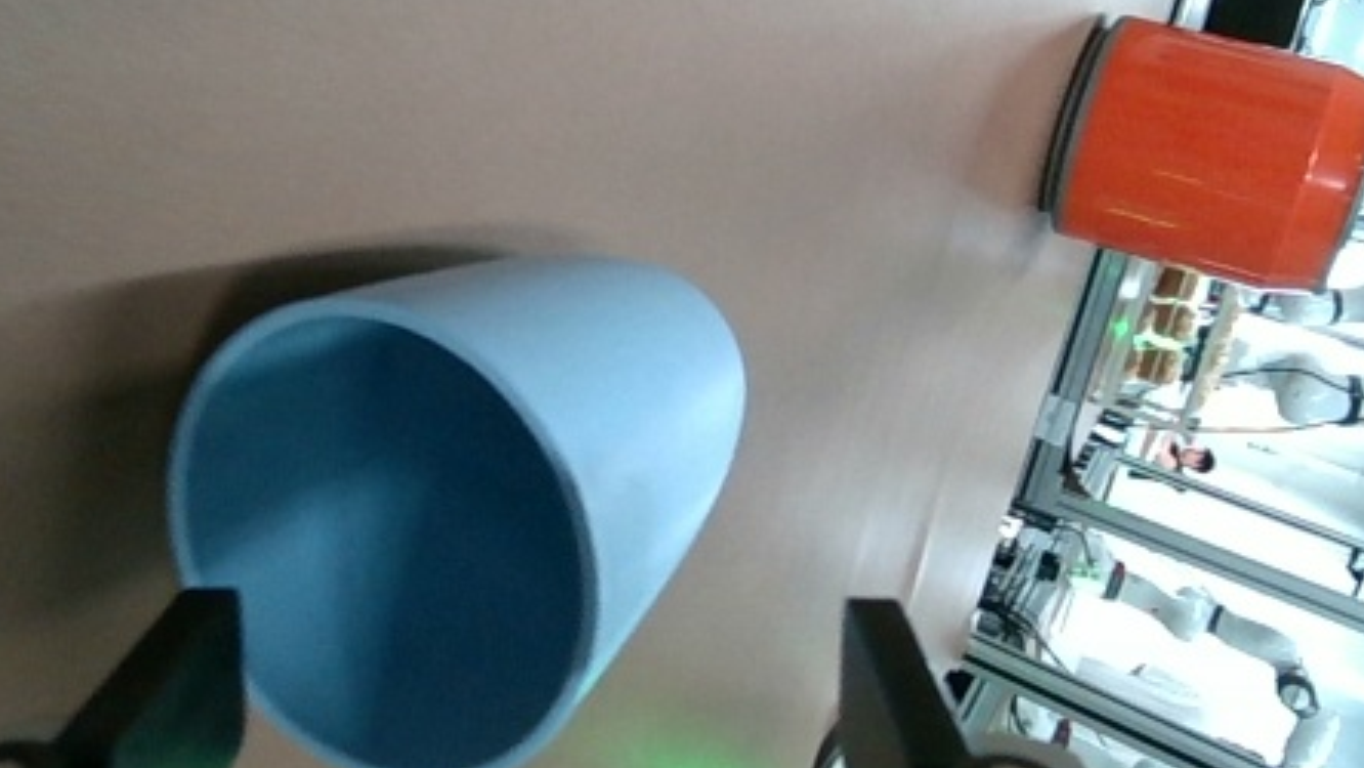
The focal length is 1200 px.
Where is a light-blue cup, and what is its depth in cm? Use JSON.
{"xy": [446, 477], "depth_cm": 23.9}
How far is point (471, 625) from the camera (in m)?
0.214
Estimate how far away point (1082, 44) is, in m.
0.900
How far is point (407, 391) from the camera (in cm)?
23.2
